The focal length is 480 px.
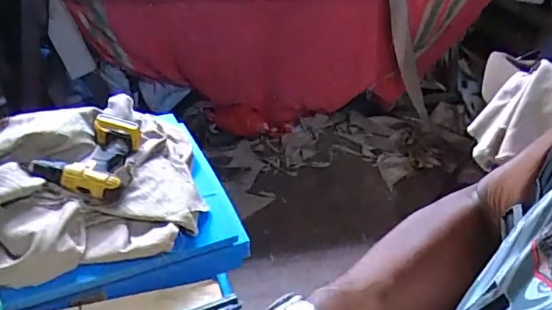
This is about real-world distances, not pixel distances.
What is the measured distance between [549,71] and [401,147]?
0.933 metres

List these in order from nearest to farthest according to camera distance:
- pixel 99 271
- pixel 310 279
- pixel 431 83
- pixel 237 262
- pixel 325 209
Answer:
pixel 99 271 < pixel 237 262 < pixel 310 279 < pixel 325 209 < pixel 431 83

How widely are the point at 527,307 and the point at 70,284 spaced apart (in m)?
0.894

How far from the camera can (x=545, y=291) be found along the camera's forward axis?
233 millimetres

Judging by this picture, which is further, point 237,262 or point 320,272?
point 320,272

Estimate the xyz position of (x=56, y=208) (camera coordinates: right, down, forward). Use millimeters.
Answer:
(-451, 109, 1010)

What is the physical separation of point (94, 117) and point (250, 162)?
35.92 inches

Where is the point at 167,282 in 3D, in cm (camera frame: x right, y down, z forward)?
(-23.3, 27.5, 105.5)

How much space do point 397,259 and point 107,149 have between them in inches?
35.25

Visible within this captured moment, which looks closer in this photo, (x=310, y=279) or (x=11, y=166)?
(x=11, y=166)

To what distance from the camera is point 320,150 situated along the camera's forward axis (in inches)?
83.92

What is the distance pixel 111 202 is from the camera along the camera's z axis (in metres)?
1.047

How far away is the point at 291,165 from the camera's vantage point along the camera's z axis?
2044 mm

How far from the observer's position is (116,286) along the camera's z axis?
0.987 metres

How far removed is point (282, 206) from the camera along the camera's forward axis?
1.864 m

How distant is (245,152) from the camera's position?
2.065 metres

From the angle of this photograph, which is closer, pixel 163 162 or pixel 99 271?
pixel 99 271

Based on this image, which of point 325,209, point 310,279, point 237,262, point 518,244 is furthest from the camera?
point 325,209

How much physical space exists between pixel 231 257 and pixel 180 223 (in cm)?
16.6

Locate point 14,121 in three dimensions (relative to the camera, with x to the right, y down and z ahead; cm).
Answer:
(-62.8, -8.1, 118.1)

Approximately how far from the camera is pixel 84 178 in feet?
3.421

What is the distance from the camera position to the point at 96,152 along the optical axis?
3.651 feet

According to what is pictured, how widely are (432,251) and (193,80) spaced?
183.0 cm
